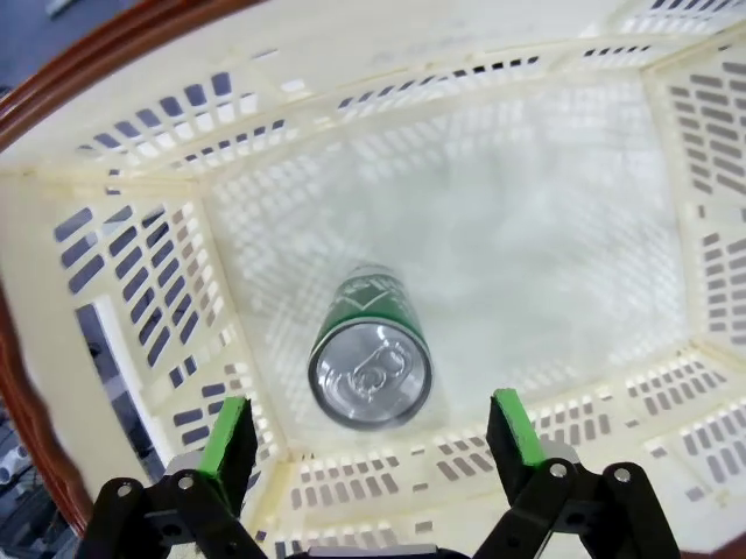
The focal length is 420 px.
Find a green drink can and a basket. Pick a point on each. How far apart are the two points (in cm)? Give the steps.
Green drink can: at (368, 366), depth ≈ 17.0 cm
Basket: at (534, 156), depth ≈ 27.0 cm
Difference across the image ≈ 16.8 cm
Depth difference = 27.0 − 17.0 = 10.0 cm
Total distance = √(difference across the image² + depth difference²) = √(16.8² + 10.0²) = 19.6 cm
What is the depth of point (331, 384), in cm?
17.2
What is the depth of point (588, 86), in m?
0.255
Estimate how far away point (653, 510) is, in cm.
7.1
